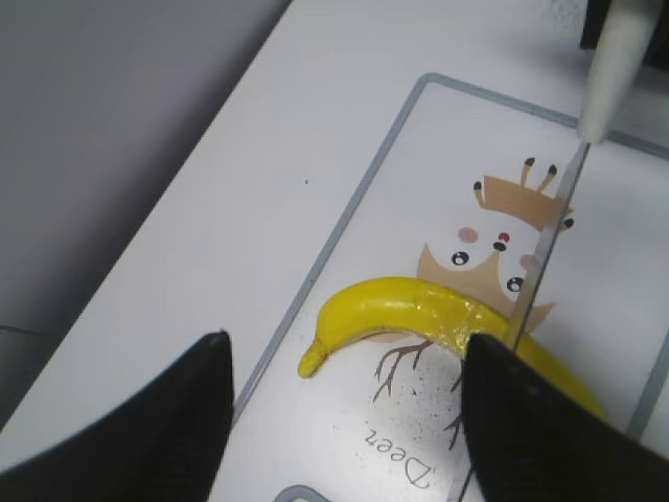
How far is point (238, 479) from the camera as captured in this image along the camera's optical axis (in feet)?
1.114

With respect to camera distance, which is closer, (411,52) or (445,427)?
(445,427)

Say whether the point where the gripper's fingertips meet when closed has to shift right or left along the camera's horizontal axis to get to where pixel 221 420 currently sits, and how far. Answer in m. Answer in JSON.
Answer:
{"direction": "left", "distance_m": 0.027}

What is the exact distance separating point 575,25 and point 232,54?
28.8cm

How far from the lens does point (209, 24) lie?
1.452 feet

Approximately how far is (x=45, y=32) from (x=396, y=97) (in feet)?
0.811

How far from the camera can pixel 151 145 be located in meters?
0.446

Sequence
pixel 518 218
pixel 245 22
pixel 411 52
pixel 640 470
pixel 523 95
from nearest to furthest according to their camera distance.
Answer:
pixel 640 470 < pixel 518 218 < pixel 523 95 < pixel 411 52 < pixel 245 22

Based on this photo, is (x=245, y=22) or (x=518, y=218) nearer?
(x=518, y=218)

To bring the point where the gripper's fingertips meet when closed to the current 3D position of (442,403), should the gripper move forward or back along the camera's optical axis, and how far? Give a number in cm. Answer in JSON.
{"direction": "forward", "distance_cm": 20.3}

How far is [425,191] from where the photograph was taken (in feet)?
1.220

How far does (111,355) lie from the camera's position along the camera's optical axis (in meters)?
0.398

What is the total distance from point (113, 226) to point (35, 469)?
41.6 centimetres

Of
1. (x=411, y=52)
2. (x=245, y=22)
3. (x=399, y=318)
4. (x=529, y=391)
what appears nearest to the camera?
(x=529, y=391)

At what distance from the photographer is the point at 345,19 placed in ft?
1.455

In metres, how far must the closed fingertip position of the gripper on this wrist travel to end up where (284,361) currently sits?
0.246

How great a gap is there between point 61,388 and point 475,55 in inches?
16.17

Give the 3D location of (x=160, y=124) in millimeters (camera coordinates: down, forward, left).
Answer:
(-95, 444, 153)

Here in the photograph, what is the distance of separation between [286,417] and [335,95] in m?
0.251

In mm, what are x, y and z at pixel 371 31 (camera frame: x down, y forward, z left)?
(-170, 433, -28)

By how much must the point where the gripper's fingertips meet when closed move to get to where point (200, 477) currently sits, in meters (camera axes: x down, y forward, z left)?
(0.014, -0.022, 0.028)

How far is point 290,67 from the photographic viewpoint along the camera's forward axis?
1.448 ft

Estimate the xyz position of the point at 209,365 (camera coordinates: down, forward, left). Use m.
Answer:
(0.026, 0.101, 0.025)

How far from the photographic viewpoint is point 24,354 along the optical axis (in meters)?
0.433

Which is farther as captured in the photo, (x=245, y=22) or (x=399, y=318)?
(x=245, y=22)

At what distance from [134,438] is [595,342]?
30.6 cm

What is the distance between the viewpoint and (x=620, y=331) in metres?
0.315
